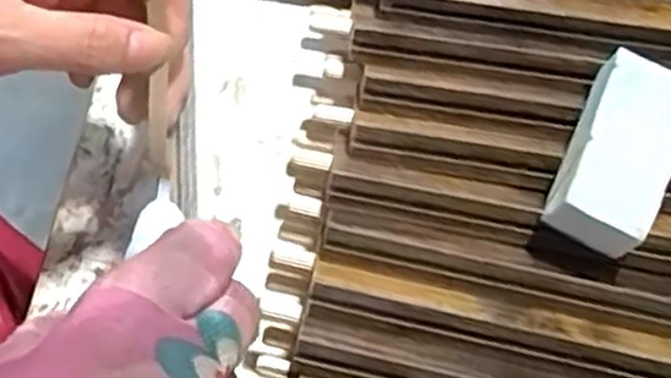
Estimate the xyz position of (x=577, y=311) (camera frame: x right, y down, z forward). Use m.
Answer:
(0.086, 0.044, 0.333)

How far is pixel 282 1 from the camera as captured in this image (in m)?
0.42

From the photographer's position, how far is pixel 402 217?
34.0 centimetres

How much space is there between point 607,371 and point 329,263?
0.10m

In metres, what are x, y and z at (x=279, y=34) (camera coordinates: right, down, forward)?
(-0.027, -0.074, 0.419)

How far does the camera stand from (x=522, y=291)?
33.3 centimetres

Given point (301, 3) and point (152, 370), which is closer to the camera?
point (152, 370)

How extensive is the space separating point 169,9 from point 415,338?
0.15m

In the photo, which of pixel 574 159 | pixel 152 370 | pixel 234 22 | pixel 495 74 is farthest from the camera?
pixel 234 22

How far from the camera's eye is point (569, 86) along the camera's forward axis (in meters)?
0.36

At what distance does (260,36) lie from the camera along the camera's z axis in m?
0.42

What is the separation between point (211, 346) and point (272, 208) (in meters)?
0.17

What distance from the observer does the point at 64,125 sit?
1.38 m

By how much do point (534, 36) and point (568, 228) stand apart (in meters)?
0.09

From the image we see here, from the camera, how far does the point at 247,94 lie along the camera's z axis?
0.41 metres

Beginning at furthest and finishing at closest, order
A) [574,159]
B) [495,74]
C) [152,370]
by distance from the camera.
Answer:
[495,74] → [574,159] → [152,370]

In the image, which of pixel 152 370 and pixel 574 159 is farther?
pixel 574 159

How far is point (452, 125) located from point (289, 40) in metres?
0.10

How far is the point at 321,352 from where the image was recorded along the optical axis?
1.031ft

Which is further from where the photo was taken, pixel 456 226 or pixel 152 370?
pixel 456 226

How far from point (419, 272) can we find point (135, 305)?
0.14 meters

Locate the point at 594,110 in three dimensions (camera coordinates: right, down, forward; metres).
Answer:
(0.093, -0.029, 0.330)

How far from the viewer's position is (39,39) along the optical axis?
27.0cm
